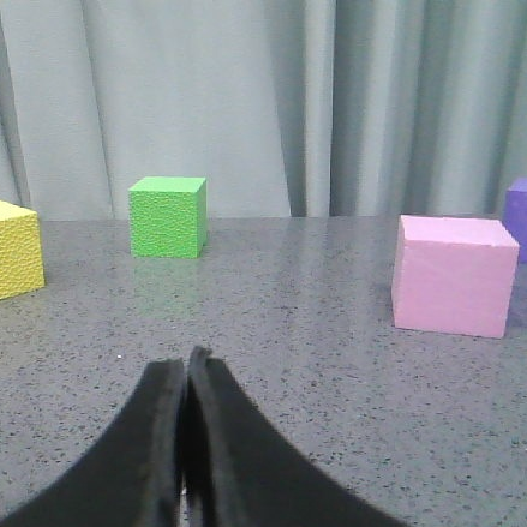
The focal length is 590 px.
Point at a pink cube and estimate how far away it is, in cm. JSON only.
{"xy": [454, 263], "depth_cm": 35.5}
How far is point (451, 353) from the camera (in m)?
0.344
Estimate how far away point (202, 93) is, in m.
0.614
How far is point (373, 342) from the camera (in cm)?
35.9
